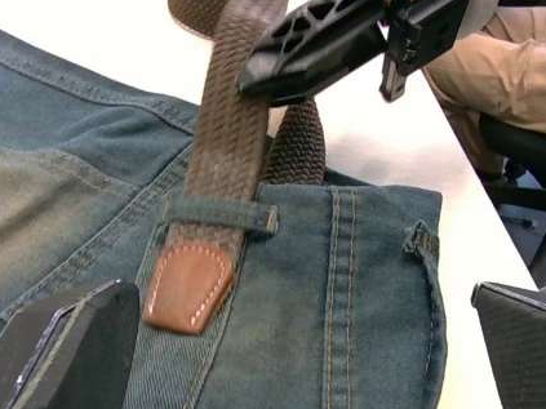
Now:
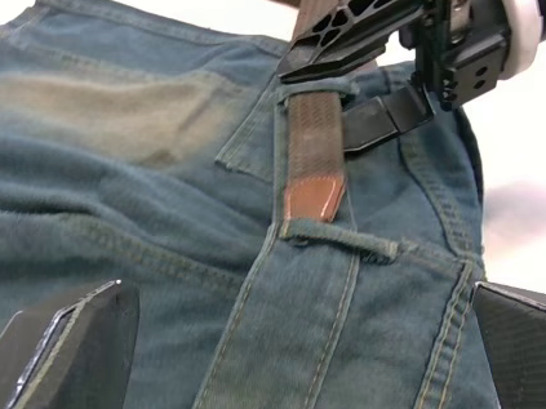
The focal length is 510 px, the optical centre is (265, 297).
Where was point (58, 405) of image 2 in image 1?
on the gripper
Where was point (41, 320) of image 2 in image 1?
on the gripper
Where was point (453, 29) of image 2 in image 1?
moved
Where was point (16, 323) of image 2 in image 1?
on the gripper
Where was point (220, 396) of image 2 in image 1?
out of view
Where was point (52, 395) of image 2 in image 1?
on the gripper
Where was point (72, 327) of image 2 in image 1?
on the gripper
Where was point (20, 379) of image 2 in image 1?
on the gripper
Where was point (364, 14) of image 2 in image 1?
moved
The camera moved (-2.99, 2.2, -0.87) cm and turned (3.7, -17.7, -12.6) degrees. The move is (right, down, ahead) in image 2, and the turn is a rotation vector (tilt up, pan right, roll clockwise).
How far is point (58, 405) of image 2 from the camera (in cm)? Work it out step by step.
Match in image 1: it moves with the camera, so can't triangulate
Depth by eye ≈ 6.2 cm
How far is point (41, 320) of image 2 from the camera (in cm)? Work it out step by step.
Match in image 1: it moves with the camera, so can't triangulate
Depth by eye ≈ 7.3 cm
